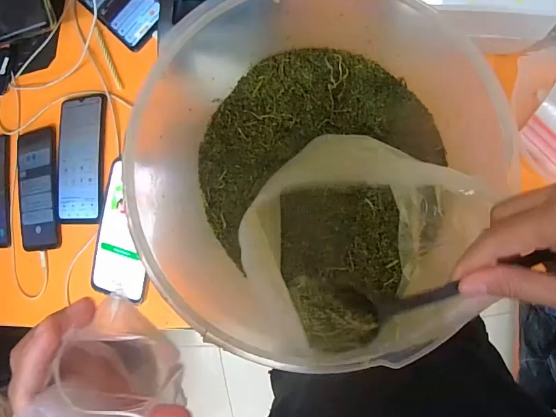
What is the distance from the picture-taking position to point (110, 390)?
172mm

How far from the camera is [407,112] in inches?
13.70

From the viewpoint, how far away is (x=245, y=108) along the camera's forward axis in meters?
0.355

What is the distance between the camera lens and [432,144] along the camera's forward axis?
0.343 metres

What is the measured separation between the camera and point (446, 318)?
22.0cm

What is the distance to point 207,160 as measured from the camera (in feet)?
1.190
